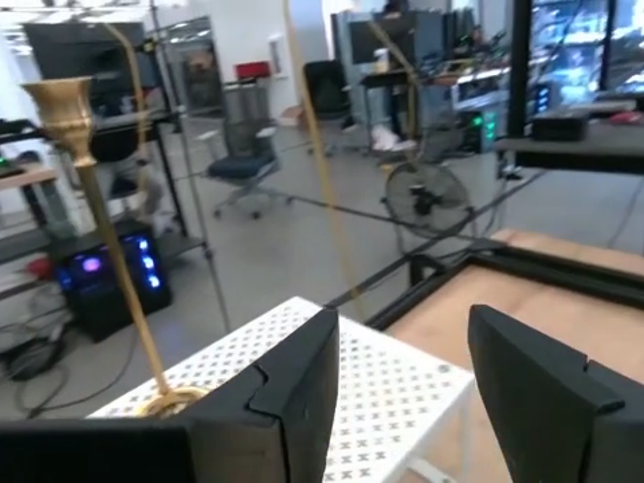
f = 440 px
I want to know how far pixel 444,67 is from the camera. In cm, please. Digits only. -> 477.7
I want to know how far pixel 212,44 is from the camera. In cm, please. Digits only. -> 525.3
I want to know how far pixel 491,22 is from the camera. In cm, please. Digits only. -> 492.9
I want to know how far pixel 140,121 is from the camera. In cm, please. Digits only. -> 255.9
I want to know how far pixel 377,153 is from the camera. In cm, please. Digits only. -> 465.9
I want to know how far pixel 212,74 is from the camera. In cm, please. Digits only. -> 526.0
